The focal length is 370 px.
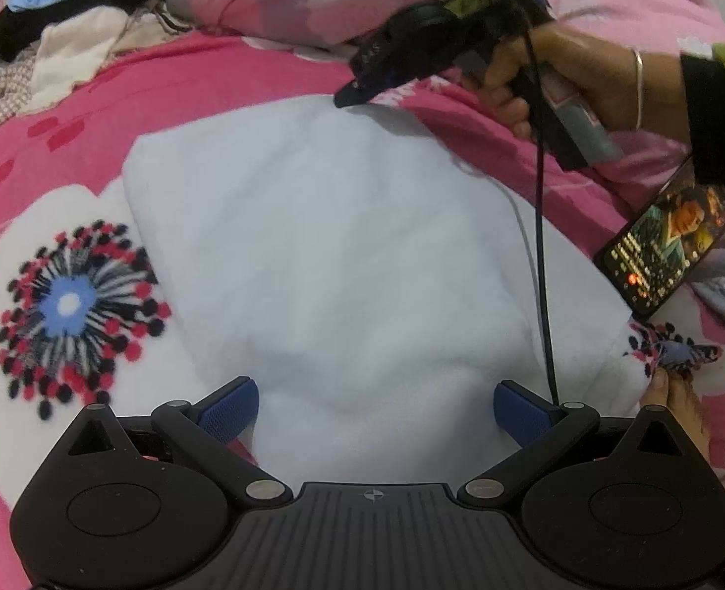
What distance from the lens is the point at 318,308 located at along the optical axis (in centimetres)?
16.4

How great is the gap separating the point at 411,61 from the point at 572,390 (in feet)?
0.742

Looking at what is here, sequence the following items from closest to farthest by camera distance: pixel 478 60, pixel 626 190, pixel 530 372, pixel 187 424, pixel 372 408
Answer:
pixel 187 424 < pixel 372 408 < pixel 530 372 < pixel 478 60 < pixel 626 190

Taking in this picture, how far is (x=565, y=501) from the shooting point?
1.95 inches

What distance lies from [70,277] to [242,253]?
0.393 feet

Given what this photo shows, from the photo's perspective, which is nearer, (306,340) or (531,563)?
(531,563)

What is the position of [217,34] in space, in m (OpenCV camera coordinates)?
(-0.217, -0.379, 0.415)

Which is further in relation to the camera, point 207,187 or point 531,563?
point 207,187

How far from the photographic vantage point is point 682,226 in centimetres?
22.8

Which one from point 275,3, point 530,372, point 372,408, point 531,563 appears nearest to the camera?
point 531,563

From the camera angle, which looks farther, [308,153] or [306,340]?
[308,153]

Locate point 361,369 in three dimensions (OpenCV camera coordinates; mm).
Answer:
(-1, 31, 152)

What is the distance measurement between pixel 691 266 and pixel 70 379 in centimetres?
45.0

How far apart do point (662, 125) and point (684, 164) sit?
4.47 inches

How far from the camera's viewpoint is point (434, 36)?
181 mm

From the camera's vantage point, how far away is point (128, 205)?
191 mm

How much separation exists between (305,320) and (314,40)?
39.8 centimetres

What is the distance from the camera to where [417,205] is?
0.209 metres

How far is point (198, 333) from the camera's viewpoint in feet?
0.504

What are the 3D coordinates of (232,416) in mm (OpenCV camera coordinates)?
(-44, 41, 116)

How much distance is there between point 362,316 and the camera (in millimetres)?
166

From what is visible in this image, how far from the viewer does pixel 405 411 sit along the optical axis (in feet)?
0.487

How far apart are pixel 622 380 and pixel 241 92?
394 mm
